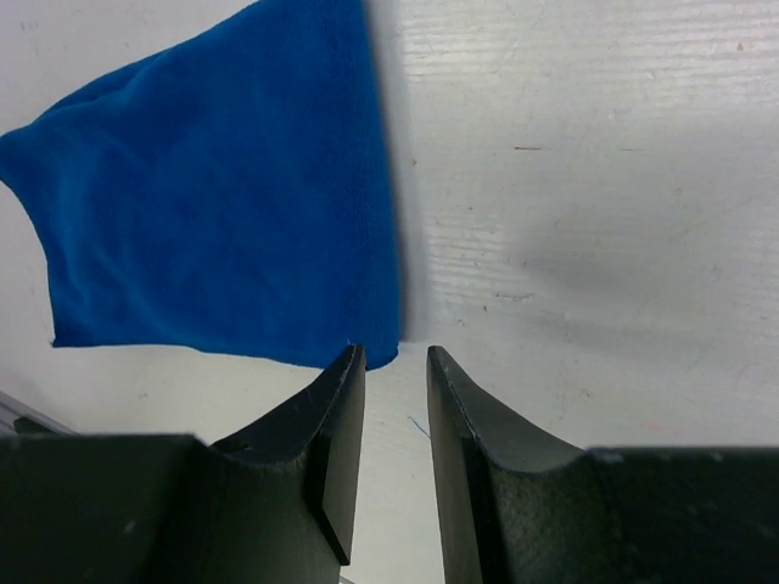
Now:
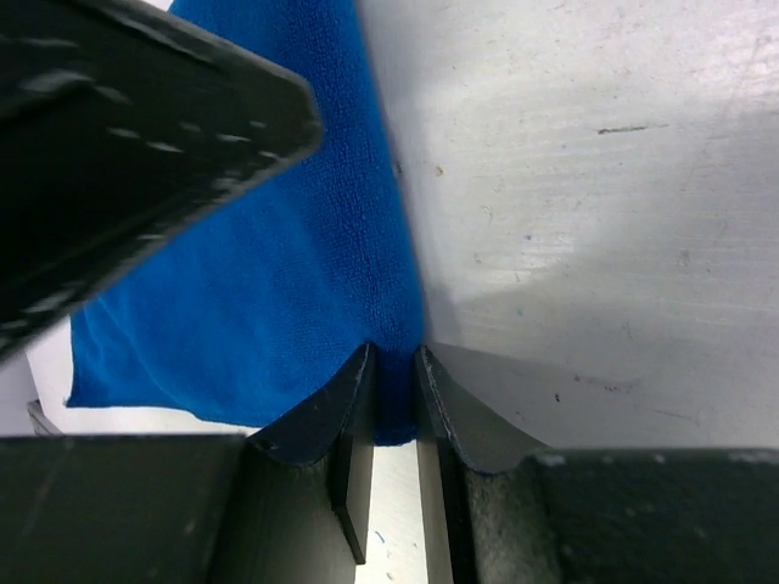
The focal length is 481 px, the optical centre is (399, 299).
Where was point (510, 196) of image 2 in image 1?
[461, 182]
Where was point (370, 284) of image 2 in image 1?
[362, 236]
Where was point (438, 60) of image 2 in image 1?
[417, 89]
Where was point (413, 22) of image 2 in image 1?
[400, 61]
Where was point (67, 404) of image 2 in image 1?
[53, 344]
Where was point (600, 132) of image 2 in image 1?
[515, 148]
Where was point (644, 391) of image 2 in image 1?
[535, 300]
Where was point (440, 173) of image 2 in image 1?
[414, 163]
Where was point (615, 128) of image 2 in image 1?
[524, 147]
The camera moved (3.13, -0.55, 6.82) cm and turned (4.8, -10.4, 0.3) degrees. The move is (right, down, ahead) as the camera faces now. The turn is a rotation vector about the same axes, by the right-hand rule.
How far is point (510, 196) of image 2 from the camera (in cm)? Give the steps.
Same point in image 1: (461, 182)
Lens distortion: small
Corrected for the turn = (461, 182) rotated by (-4.8, 10.4, -0.3) degrees = (551, 220)
Parallax in x = 551 - 510 = 41 px
Pixels from centre = 551 - 399 = 152 px
Depth = (focal length · move right - pixels from centre · move ahead) / parallax = (481 · 3.13 - 152 · 6.82) / 41 = (1505.53 - 1036.64) / 41 = 468.89 / 41 = 11.4 cm
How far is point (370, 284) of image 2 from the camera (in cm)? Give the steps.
Same point in image 1: (362, 236)
Lens distortion: small
Corrected for the turn = (362, 236) rotated by (-4.8, 10.4, -0.3) degrees = (449, 277)
Parallax in x = 449 - 370 = 79 px
Pixels from centre = 449 - 399 = 50 px
Depth = (focal length · move right - pixels from centre · move ahead) / parallax = (481 · 3.13 - 50 · 6.82) / 79 = (1505.53 - 341) / 79 = 1164.53 / 79 = 14.7 cm
